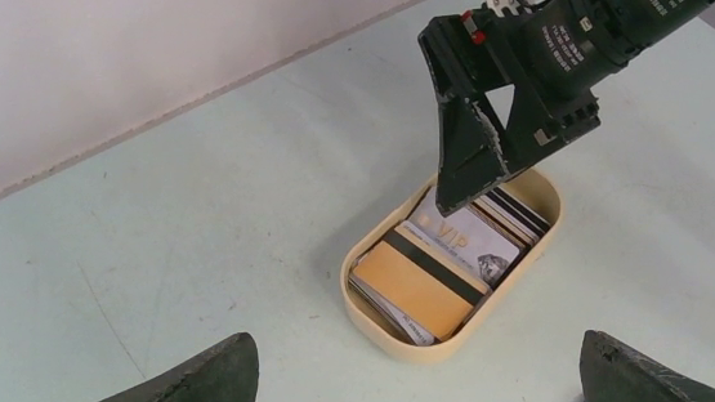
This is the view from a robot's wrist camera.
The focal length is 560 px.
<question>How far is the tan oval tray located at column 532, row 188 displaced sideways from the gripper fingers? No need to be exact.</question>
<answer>right by 0.09 metres</answer>
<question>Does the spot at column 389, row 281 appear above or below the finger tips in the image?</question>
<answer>above</answer>
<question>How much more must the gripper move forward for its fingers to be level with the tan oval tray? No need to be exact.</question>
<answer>0.26 metres</answer>
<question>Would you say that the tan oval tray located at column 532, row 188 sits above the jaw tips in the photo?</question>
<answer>yes</answer>
